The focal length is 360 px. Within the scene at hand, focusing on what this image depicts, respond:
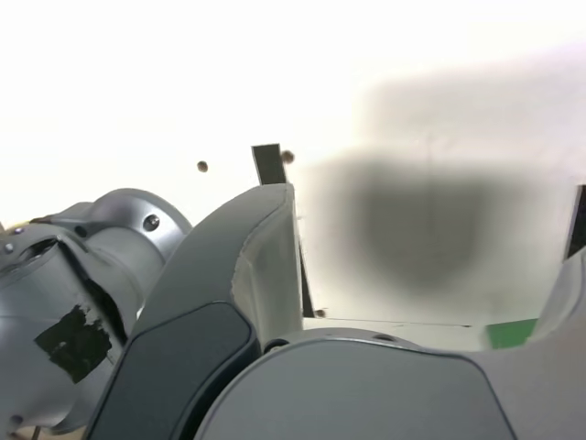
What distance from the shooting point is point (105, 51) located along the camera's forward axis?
232mm

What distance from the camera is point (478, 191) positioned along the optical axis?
0.707ft

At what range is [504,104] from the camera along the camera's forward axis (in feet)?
0.622

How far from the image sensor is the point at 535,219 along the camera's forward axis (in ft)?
0.706

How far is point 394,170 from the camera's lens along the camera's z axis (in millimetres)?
223

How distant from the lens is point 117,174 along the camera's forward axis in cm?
27.9

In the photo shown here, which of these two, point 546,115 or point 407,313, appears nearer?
point 546,115

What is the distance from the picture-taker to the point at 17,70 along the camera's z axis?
25.6 centimetres

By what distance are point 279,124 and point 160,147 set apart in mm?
92

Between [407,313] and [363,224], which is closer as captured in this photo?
[363,224]

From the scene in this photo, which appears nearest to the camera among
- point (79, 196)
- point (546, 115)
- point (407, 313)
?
point (546, 115)

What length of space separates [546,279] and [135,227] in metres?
0.288

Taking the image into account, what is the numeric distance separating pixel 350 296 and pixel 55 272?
19.9 cm

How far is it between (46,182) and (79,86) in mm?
101

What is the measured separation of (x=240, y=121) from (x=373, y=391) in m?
0.206

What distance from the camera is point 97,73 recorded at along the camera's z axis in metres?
0.242

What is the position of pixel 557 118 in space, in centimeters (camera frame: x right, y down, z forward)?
(14.1, -5.4, 18.7)

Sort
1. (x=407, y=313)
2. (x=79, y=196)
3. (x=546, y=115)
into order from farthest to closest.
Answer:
(x=79, y=196) → (x=407, y=313) → (x=546, y=115)

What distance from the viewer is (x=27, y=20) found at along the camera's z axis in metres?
0.236

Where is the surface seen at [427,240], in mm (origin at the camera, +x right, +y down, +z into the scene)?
(92, 13, 240)

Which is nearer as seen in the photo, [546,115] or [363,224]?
[546,115]

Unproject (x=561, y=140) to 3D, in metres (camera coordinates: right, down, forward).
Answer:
(0.147, -0.043, 0.191)

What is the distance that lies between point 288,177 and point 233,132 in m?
0.048
